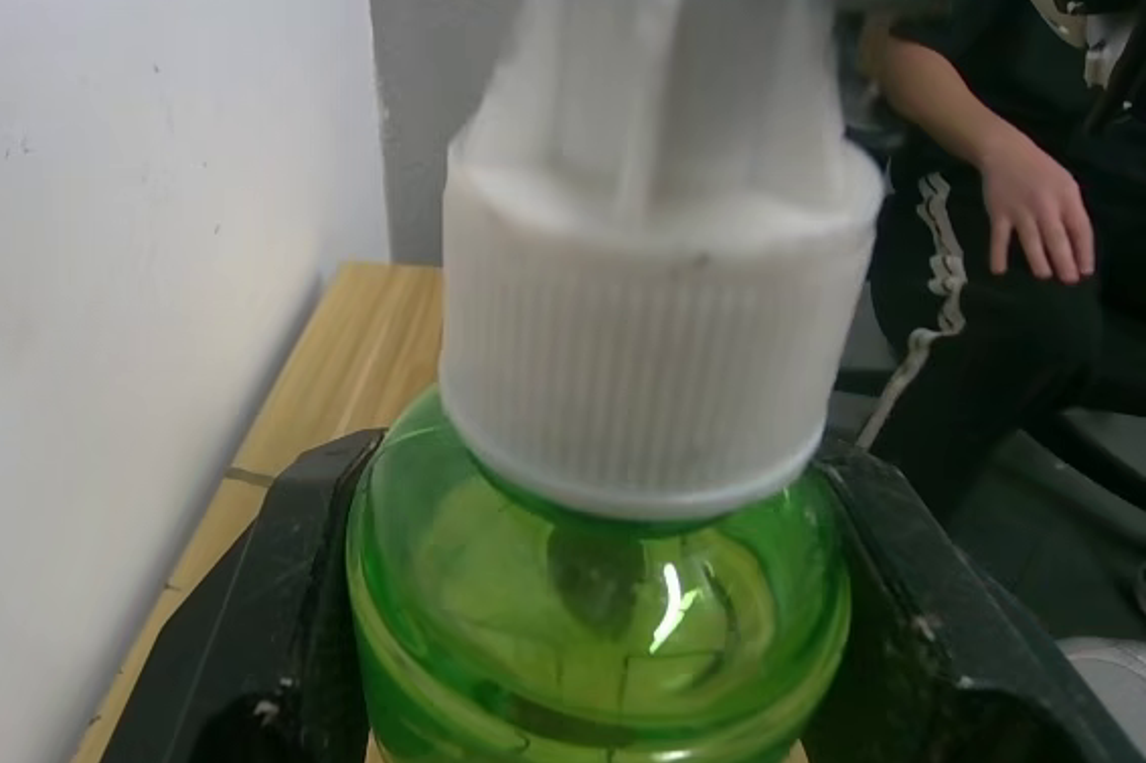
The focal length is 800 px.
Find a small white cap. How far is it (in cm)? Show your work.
Location: (634, 397)
Endpoints: (446, 201), (875, 211)
Apparent span = √((875 - 446)² + (211 - 201)²) = 429 px
Physical span ≈ 3.0 cm
Depth = focal length · physical span / apparent span = 800 · 3.0 / 429 = 5.6 cm
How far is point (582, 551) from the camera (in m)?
0.059
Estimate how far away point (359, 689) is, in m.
0.070
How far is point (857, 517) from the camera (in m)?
0.068
